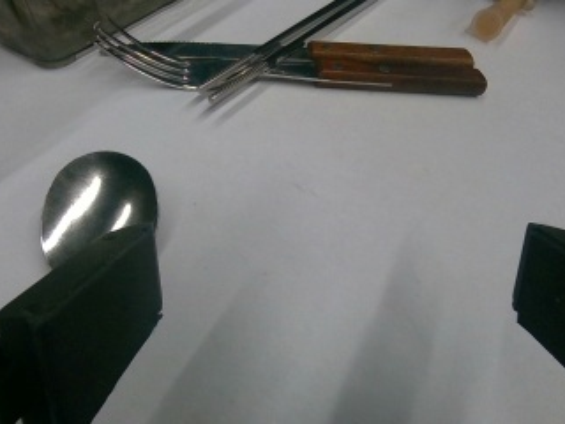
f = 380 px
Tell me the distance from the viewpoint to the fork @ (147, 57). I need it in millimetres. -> Looks like 194 millimetres.
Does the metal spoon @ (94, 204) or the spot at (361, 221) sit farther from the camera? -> The spot at (361, 221) is the farther one.
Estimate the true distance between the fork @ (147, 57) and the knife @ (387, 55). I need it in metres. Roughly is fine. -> Estimated: 0.13 metres.
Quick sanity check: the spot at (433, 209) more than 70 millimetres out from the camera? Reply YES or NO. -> YES
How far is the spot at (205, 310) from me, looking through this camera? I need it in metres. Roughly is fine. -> Close to 0.13 metres.
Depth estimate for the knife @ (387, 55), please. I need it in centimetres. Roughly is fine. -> The depth is 21 centimetres.
